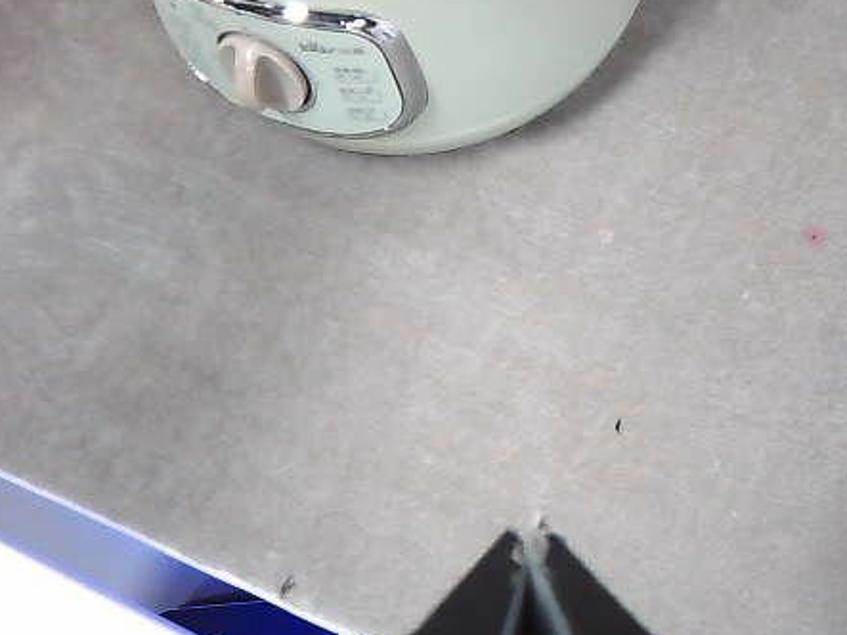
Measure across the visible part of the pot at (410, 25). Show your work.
Real span ≈ 20.1 cm
Opposite edges: (173, 41), (618, 41)
Apparent span = 618 − 173 = 445 px
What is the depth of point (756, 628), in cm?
36.3
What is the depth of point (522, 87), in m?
0.392
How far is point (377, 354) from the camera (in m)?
0.410
